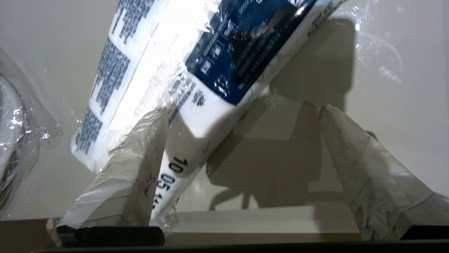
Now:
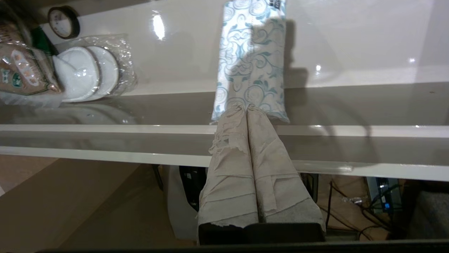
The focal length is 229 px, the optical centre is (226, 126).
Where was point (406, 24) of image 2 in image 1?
out of view
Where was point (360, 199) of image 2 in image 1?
out of view
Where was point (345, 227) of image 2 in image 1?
out of view
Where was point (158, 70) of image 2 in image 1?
[196, 214]
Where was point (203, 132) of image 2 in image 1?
out of view
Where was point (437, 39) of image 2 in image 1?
out of view
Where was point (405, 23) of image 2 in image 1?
out of view
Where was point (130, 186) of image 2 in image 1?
out of view
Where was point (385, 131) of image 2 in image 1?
out of view
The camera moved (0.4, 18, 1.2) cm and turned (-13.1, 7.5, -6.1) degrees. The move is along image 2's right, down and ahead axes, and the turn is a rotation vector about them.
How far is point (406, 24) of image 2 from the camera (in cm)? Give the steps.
Match in image 1: out of view, so can't triangulate
Depth by eye ≈ 33.3 cm
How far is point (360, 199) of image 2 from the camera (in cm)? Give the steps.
Match in image 1: out of view, so can't triangulate
Depth by eye ≈ 89.0 cm
